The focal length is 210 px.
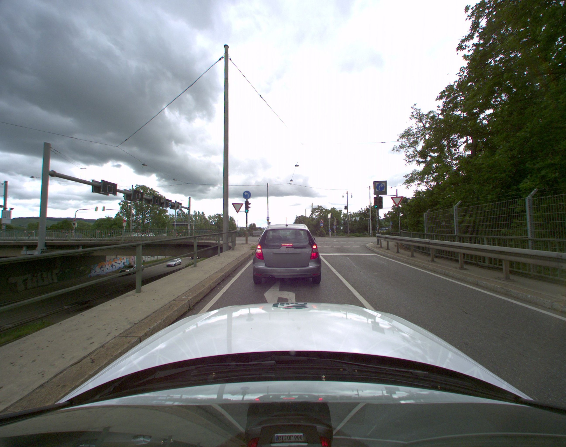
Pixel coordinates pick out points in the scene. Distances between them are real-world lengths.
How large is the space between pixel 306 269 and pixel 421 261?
531 cm

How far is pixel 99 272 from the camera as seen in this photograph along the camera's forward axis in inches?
1504

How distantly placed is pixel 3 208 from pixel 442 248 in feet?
212

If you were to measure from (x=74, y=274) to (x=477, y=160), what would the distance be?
1965 inches

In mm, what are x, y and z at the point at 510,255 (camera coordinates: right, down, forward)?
(5288, 773, 5009)

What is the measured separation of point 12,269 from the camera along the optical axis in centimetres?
2589

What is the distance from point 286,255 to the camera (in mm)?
5191

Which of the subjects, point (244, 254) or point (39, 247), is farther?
point (39, 247)

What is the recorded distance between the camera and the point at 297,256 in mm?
5108

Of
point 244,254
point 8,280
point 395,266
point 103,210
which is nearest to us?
point 395,266

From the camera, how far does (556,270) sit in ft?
15.6

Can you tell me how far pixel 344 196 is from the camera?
96.8ft

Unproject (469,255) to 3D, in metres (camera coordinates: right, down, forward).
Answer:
(6.28, 1.13, 7.28)

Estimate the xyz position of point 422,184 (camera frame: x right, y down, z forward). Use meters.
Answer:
(12.97, -3.57, 20.24)

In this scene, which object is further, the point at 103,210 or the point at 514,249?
the point at 103,210

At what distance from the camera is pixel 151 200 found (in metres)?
29.8

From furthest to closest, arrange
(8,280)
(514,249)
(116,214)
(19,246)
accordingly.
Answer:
(116,214)
(8,280)
(19,246)
(514,249)

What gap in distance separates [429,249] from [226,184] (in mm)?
10617

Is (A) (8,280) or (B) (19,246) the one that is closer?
(B) (19,246)

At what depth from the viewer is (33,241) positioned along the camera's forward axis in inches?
747

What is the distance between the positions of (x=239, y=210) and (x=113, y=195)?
17388mm

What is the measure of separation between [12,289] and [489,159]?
47.0 meters

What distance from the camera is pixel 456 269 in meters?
6.41
